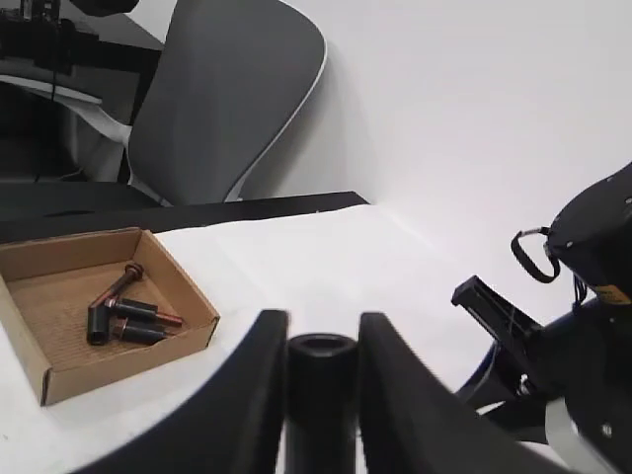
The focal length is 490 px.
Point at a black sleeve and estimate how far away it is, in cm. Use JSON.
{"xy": [322, 395], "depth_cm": 10.3}
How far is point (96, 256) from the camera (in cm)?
52.1
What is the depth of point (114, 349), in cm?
44.2
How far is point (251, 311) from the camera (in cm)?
54.9
